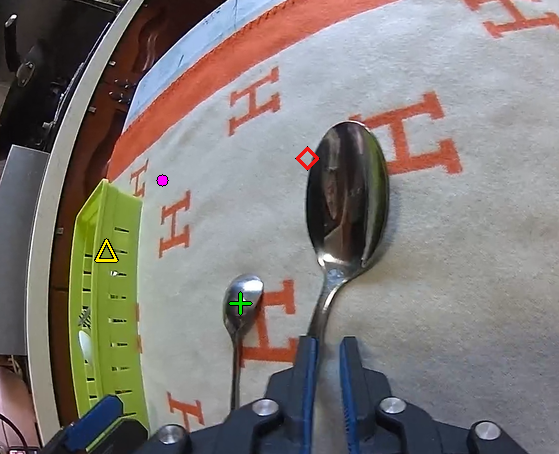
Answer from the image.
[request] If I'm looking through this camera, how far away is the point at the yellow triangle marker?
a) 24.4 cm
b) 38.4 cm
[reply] a
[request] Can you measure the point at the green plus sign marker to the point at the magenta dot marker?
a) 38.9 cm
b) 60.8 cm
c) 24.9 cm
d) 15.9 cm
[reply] d
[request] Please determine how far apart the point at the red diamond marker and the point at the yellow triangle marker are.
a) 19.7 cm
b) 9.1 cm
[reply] a
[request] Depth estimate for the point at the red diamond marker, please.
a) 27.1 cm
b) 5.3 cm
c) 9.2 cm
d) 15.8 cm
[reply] d
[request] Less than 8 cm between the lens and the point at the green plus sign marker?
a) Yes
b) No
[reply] b
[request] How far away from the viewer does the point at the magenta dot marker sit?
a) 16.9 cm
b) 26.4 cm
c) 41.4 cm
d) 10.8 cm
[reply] b
